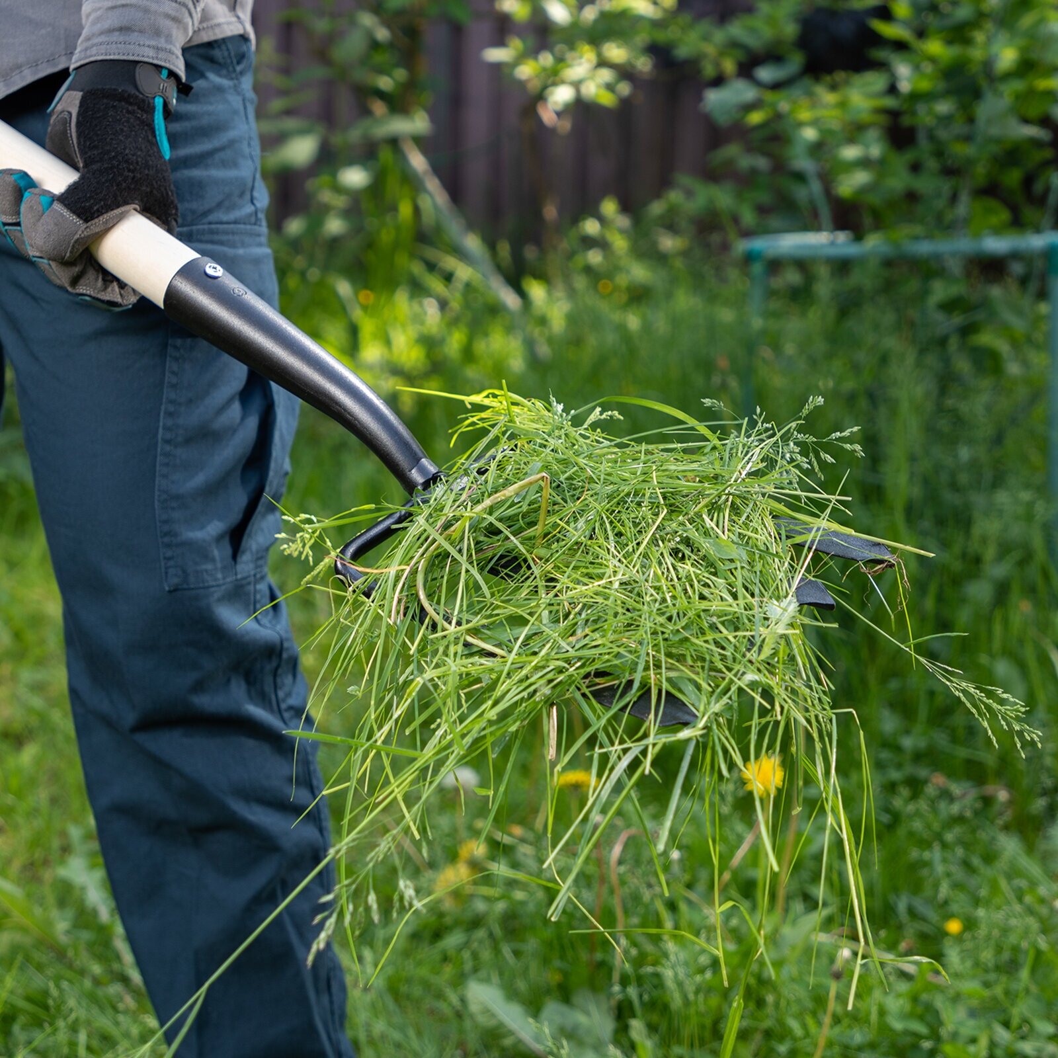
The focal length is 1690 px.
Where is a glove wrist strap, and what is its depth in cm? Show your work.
Pixel: (127, 81)
Edges: (70, 75), (190, 87)
Apparent size = √((190 − 70)² + (87 − 75)²) = 121 px
True size ≈ 8.0 cm
Distance = focal length × true size / apparent size = 1690 × 8.0 / 121 = 111.7 cm
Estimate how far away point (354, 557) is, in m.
1.031
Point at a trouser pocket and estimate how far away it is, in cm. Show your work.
Pixel: (219, 442)
Edges: (209, 584), (235, 225)
Apparent size = √((235 − 209)² + (584 − 225)²) = 360 px
True size ≈ 25.9 cm
Distance = focal length × true size / apparent size = 1690 × 25.9 / 360 = 121.6 cm
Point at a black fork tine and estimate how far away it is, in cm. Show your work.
Pixel: (836, 543)
Edges: (775, 523), (895, 559)
Apparent size = √((895 − 775)² + (559 − 523)²) = 125 px
True size ≈ 7.3 cm
Distance = focal length × true size / apparent size = 1690 × 7.3 / 125 = 98.7 cm
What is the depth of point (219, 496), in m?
1.224
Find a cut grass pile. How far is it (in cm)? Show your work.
Pixel: (587, 629)
Edges: (323, 671), (904, 602)
Apparent size = √((904 − 323)² + (671 − 602)²) = 585 px
True size ≈ 34.1 cm
Distance = focal length × true size / apparent size = 1690 × 34.1 / 585 = 98.5 cm
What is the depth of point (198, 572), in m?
1.202
